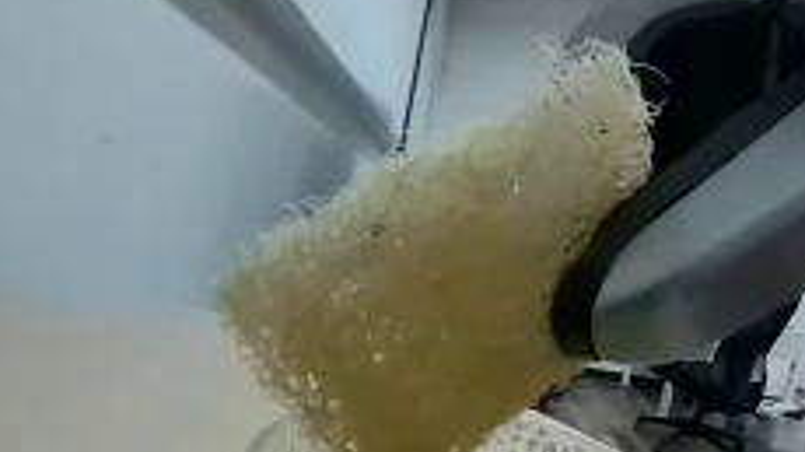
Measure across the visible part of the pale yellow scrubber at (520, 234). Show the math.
True size ≈ 6.7 cm
Opposite edges: (285, 402), (650, 142)
Size in pixels = √((650 - 285)² + (402 - 142)²) = 448 px
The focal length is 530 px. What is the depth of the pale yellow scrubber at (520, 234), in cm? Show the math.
Distance = focal length × true size / size in pixels = 530 × 6.7 / 448 = 7.9 cm
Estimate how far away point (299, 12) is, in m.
1.377
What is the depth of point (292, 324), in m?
0.074
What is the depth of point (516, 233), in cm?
7.5
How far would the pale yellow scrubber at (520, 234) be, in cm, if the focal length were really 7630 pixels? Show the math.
Distance = focal length × true size / size in pixels = 7630 × 6.7 / 448 = 114.1 cm
